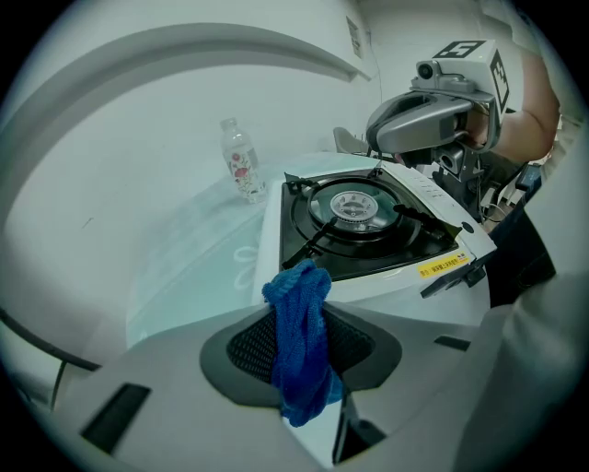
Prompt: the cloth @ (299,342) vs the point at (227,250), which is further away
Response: The point at (227,250).

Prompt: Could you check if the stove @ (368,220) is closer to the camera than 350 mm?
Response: Yes.

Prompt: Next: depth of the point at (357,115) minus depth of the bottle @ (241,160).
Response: About 1251 mm.

